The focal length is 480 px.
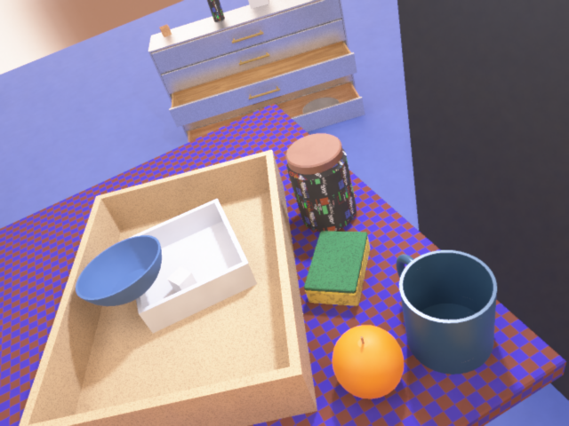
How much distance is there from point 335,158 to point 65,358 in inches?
16.43

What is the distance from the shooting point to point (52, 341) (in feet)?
1.896

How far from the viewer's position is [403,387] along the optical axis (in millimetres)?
508

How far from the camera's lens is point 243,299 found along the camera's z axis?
2.129ft

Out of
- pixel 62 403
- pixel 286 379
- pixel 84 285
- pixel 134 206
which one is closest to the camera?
pixel 286 379

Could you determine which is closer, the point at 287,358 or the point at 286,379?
the point at 286,379

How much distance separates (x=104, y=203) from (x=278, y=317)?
0.371m

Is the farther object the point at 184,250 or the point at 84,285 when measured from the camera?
the point at 184,250

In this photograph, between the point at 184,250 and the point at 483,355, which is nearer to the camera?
the point at 483,355

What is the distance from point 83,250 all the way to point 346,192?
38.4 centimetres

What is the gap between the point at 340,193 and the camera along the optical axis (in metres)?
0.664

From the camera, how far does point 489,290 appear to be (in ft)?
1.610

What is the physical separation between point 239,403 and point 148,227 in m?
0.414

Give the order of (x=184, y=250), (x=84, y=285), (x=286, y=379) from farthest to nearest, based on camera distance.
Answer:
(x=184, y=250) > (x=84, y=285) > (x=286, y=379)

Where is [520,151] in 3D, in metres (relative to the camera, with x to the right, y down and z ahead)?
(0.445, -0.117, 0.915)

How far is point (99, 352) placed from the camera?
64.2cm

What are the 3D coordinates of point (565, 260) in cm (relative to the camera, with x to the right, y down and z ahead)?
(54.6, 9.2, 94.0)

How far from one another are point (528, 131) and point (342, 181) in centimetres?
43.2

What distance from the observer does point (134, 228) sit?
827mm

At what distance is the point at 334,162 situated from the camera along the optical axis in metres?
0.636

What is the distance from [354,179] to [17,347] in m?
0.559

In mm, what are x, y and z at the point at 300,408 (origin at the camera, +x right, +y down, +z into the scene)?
(16, 205, 506)

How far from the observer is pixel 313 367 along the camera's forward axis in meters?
0.551
